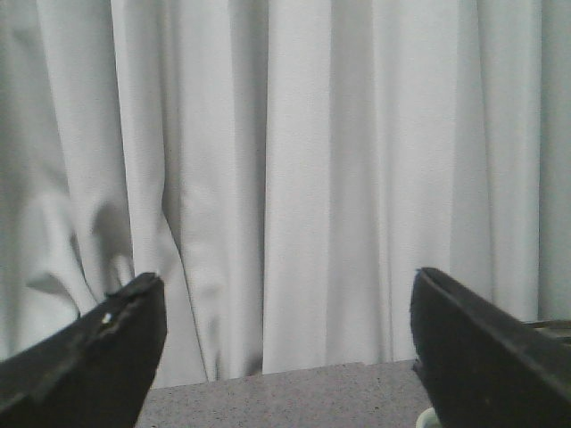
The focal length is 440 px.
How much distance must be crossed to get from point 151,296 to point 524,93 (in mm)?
638

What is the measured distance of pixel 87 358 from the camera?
0.232 ft

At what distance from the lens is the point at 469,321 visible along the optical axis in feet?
0.265

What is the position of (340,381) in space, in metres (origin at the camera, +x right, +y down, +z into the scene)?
(0.070, 0.239, 0.571)

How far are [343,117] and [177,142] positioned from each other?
0.709ft

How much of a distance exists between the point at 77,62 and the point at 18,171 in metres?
0.183

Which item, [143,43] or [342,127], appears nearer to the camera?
[143,43]

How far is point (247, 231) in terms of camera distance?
0.566m

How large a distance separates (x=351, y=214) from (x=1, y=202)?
44.6 cm

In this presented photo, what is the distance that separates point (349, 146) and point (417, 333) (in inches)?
19.57

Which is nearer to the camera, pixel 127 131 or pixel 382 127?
pixel 127 131

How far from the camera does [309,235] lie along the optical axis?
0.571m

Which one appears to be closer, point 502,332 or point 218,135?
point 502,332

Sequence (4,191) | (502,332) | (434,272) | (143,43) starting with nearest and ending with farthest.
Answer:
(502,332)
(434,272)
(143,43)
(4,191)

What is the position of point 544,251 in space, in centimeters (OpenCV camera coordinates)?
(39.6, 8.4, 68.1)

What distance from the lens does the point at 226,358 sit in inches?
23.77

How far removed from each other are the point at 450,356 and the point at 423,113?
527mm

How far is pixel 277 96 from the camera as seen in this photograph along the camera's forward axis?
533 mm

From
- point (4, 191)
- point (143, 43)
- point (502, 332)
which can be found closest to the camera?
point (502, 332)

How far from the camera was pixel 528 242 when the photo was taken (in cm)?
63.1

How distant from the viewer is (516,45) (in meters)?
0.594

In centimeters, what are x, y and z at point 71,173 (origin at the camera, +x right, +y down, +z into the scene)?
(-25.6, -2.7, 53.0)

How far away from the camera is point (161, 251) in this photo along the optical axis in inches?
21.72
